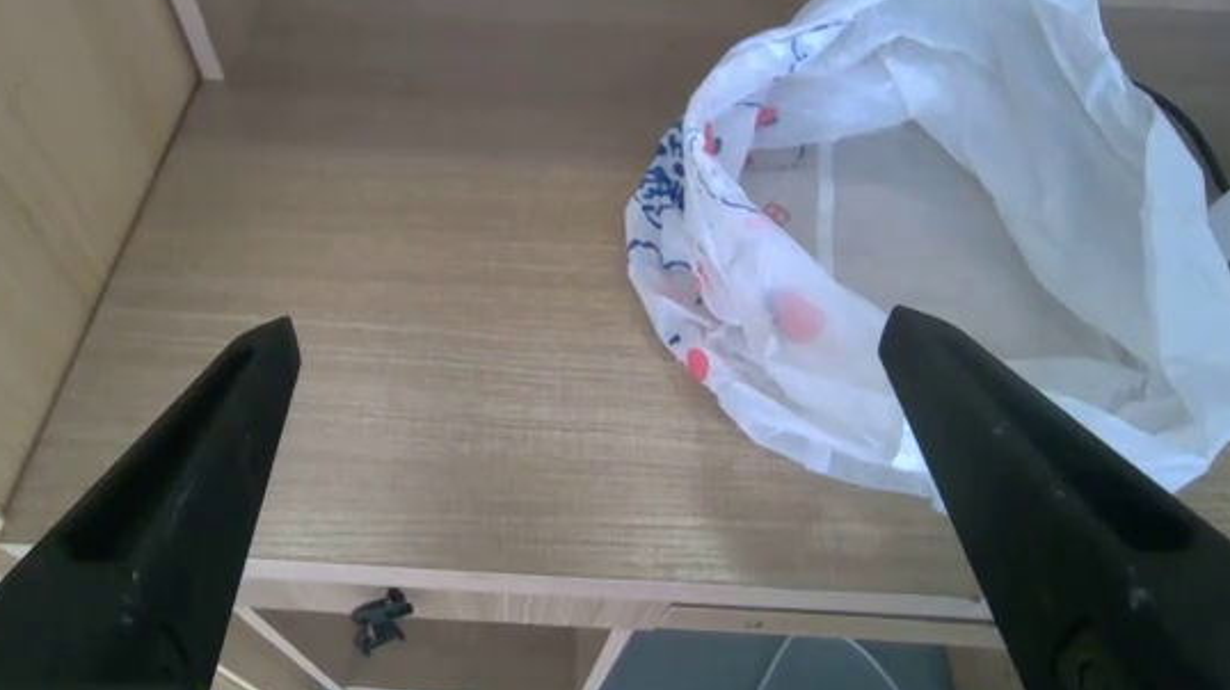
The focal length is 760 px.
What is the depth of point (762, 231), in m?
0.325
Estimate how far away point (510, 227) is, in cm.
41.9
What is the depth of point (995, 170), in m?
0.419
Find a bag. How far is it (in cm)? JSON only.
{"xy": [929, 218], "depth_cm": 42.9}
